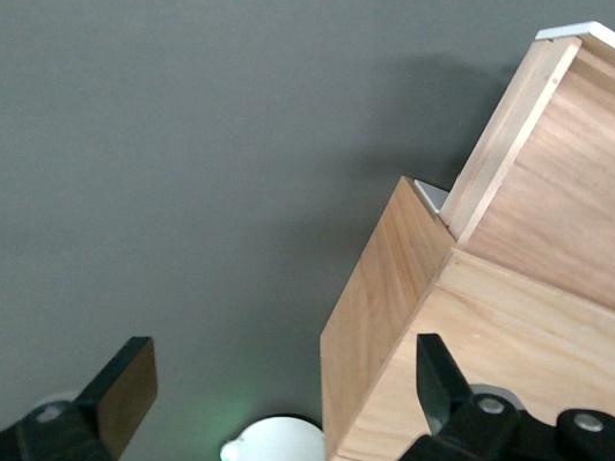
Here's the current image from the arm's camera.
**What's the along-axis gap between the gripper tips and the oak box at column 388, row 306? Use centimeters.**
Close to 26.3 cm.

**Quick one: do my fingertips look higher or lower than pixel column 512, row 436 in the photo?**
The fingertips are higher in the photo.

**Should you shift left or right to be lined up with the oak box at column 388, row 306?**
Right, no doubt.

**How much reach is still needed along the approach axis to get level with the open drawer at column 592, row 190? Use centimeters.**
I'd say 27.7 cm.

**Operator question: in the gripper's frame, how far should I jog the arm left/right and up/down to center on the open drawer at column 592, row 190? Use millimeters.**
It's 280 mm to the right and 42 mm up.

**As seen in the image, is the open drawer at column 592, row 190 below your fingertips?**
No.

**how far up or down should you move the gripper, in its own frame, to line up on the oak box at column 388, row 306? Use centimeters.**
The gripper's vertical error to the oak box at column 388, row 306, expressed in its own frame, is 6.8 cm down.

